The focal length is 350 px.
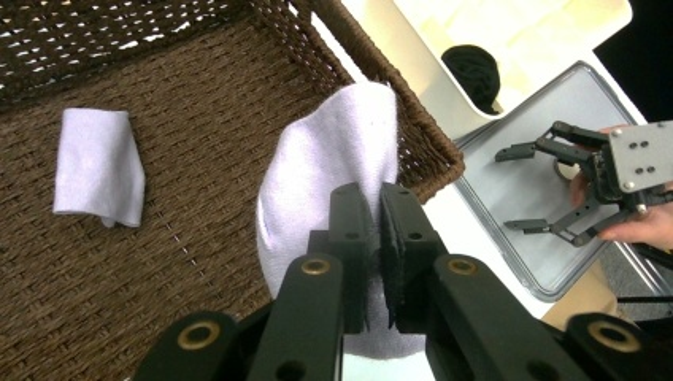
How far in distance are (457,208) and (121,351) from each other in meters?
0.330

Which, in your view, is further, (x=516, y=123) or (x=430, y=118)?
(x=516, y=123)

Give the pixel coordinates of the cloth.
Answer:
(334,159)

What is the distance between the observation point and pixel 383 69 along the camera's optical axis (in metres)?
0.244

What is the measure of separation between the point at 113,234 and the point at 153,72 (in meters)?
0.150

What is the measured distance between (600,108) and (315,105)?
15.64 inches

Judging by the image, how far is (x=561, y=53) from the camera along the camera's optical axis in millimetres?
424

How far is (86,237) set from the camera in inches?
10.68

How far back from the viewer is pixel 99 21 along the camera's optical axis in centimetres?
27.3

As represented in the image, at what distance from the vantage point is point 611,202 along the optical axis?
0.325 m

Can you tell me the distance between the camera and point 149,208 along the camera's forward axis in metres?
0.289

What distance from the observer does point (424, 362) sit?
321 millimetres

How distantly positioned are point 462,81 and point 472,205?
5.26 inches

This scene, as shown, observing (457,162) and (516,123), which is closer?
(457,162)

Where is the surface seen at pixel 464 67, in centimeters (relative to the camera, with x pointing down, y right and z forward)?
(-11.6, 12.0, 32.4)

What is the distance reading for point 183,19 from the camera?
323 millimetres

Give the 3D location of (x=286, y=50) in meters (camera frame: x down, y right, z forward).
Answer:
(-0.143, -0.052, 0.349)

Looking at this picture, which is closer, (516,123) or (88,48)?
(88,48)
